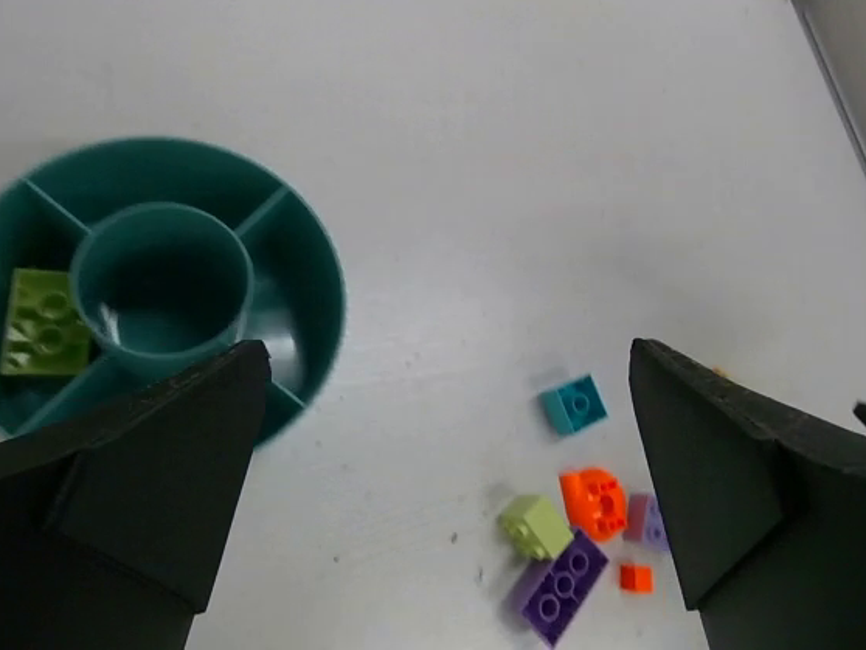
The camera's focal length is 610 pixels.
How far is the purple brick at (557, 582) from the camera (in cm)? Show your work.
True size: about 3.7 cm
Edge pixels: (531, 565), (583, 599)
Size in the image = sqrt((583 - 531)^2 + (599 - 565)^2) = 62 px
Distance = focal length * true size / size in the image = 610 * 3.7 / 62 = 36.4 cm
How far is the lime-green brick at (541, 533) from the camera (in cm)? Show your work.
True size: about 4.0 cm
Edge pixels: (510, 502), (559, 551)
Size in the image = sqrt((559 - 510)^2 + (551 - 502)^2) = 69 px
Distance = focal length * true size / size in the image = 610 * 4.0 / 69 = 35.4 cm
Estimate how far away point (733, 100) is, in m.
0.608
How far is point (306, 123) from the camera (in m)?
0.406
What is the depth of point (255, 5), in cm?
41.8
